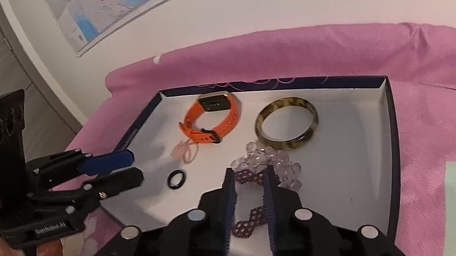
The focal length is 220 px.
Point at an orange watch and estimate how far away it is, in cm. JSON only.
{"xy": [218, 100], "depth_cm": 24.8}
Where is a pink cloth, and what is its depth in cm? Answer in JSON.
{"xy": [412, 49], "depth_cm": 18.6}
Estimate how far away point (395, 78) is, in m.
0.217
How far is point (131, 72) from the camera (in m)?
0.457
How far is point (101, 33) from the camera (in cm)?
42.9
